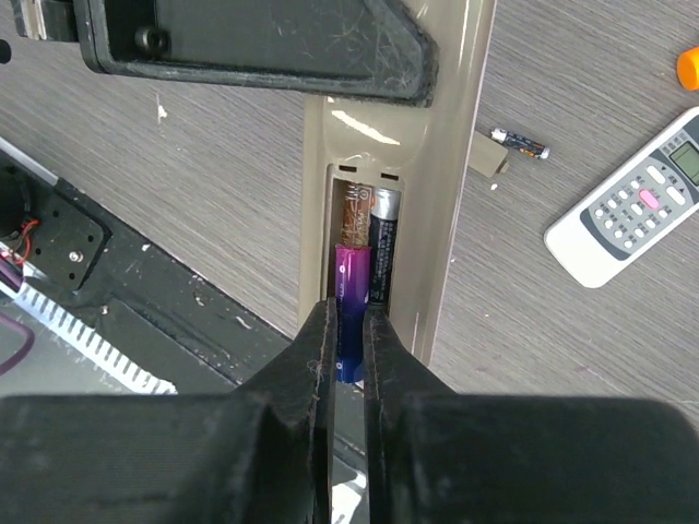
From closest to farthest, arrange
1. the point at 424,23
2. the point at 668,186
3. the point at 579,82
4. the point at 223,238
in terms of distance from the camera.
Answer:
the point at 424,23
the point at 668,186
the point at 579,82
the point at 223,238

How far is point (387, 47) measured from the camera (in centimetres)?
10.9

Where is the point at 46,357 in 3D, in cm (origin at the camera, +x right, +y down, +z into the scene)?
(-28.5, 9.0, 44.7)

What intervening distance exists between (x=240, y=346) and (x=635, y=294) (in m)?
0.311

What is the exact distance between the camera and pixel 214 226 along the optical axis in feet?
1.308

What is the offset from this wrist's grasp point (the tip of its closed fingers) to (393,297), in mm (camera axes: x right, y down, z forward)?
(13, -6, -1)

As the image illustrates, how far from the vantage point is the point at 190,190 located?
40.0 cm

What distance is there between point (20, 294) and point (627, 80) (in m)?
0.541

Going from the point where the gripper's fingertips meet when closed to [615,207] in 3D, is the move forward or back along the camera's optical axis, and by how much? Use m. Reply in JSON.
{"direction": "forward", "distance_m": 0.165}

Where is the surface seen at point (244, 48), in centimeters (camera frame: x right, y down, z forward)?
(-2.7, -5.5, 12.1)

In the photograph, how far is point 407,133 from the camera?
0.417ft

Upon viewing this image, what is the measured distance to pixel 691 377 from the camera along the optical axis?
1.089ft

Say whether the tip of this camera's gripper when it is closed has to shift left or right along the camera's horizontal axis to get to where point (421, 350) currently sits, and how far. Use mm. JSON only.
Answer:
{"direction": "right", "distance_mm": 23}

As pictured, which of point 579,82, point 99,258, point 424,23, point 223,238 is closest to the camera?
point 424,23

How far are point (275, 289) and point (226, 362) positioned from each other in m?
0.080

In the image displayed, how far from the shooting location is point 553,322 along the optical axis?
34.9 centimetres

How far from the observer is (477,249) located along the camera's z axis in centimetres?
35.5

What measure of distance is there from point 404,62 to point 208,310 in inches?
13.33

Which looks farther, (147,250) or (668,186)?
(147,250)

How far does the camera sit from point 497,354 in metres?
0.360

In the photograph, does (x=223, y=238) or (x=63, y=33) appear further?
(x=223, y=238)

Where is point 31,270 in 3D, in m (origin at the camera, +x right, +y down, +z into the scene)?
(-0.294, 0.008, 0.440)

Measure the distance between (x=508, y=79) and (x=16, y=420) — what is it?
0.363m

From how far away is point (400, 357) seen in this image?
0.100 meters

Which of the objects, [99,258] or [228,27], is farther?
[99,258]

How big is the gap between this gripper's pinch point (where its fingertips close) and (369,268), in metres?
0.017

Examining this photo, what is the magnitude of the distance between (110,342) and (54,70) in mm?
244
